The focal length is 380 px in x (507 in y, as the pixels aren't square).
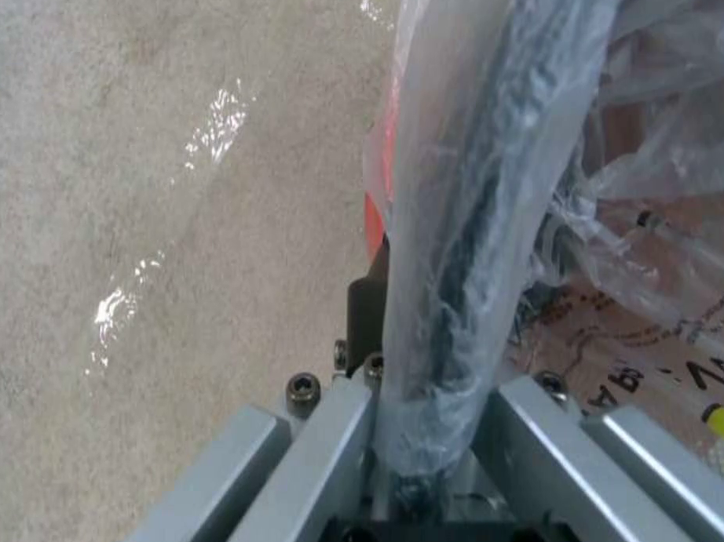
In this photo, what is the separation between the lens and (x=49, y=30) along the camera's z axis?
1.491 feet

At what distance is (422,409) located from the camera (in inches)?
3.07

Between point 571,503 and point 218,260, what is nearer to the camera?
point 571,503

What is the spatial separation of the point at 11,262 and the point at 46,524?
217mm

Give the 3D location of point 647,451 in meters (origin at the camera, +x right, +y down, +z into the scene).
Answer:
(0.055, 0.026, 0.072)

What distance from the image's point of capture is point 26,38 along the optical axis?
0.452m

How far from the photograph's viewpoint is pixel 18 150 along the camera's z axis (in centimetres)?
43.1

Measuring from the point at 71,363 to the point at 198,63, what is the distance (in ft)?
0.949

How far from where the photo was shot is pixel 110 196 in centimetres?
42.6

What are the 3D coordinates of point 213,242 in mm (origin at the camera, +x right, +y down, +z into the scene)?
(-167, -24, 424)

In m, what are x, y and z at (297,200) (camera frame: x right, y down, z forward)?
(-0.074, -0.060, 0.430)

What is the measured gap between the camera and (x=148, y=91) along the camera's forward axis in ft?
1.438

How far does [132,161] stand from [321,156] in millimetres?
216

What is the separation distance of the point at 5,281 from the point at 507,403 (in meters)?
0.542

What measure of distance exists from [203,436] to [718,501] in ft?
1.398

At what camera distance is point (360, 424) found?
83mm

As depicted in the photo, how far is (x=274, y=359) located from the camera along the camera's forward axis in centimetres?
41.6

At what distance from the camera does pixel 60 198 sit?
42.5 centimetres

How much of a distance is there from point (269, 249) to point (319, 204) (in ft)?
0.221

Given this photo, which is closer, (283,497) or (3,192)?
(283,497)

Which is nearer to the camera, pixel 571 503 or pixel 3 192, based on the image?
pixel 571 503
